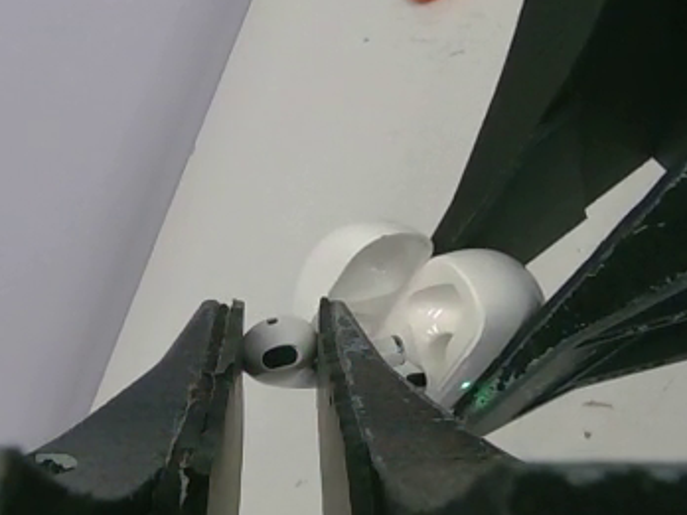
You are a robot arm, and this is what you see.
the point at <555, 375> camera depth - 7 in.
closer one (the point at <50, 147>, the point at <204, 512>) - The point at <204, 512>.
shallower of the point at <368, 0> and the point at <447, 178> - The point at <447, 178>.
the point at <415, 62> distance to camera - 23 in.
